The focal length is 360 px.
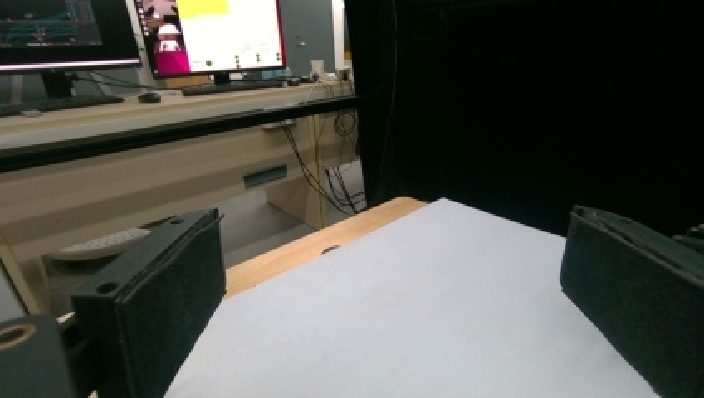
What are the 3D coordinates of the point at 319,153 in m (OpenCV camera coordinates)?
(-0.166, -0.225, 1.796)

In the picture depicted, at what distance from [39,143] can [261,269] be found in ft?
3.271

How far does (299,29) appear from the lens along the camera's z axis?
5014 mm

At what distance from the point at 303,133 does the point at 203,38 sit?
610mm

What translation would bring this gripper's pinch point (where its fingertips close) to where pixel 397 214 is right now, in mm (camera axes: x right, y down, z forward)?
(76, 23, 575)

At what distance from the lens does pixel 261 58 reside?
1.779m

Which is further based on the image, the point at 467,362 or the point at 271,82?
the point at 271,82

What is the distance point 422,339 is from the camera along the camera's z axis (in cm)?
37.6

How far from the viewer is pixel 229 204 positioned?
2.303 meters

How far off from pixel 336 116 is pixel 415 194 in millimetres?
554

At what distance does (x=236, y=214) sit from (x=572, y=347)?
6.656 feet

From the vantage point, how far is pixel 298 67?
5.193 meters

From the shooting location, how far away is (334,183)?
1.975 metres

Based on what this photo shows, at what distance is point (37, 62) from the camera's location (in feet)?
4.327

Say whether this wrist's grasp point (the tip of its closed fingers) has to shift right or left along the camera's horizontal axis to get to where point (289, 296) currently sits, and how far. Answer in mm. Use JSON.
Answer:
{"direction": "left", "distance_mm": 88}

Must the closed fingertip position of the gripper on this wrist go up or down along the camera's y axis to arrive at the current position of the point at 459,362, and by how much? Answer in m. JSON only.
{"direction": "down", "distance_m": 0.151}

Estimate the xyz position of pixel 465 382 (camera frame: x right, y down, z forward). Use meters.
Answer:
(0.102, 0.167, 0.325)

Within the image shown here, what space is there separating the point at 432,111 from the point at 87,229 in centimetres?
143.0

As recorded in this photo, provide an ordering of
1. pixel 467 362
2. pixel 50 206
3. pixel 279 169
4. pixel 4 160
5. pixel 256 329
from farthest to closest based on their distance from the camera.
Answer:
1. pixel 279 169
2. pixel 50 206
3. pixel 4 160
4. pixel 256 329
5. pixel 467 362

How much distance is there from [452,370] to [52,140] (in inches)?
51.04

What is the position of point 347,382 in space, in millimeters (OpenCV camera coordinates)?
(-5, 169, 330)

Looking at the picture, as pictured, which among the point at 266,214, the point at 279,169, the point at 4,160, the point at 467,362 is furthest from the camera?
the point at 266,214

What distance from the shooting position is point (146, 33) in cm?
149.8

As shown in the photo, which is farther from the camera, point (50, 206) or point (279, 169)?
point (279, 169)

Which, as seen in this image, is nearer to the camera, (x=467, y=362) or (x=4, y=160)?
(x=467, y=362)

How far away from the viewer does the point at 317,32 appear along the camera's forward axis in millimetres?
5187

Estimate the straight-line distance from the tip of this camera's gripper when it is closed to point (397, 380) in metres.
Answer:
0.270
